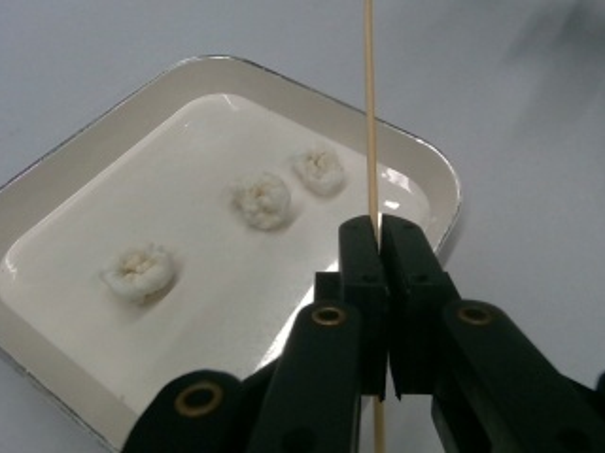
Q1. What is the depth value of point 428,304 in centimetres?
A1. I'd say 7.2 cm.

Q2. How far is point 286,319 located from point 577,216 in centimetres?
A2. That's roughly 13.1 cm.

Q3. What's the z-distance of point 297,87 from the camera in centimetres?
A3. Somewhere near 18.7 cm.

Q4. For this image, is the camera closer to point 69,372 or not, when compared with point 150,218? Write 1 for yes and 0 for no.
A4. 1

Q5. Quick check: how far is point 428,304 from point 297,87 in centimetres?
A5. It's about 14.1 cm.

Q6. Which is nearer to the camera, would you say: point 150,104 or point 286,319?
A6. Going with point 286,319.

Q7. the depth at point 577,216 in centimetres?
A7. About 16.7 cm from the camera.

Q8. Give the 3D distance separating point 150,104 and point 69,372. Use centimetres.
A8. Somewhere around 11.8 cm.

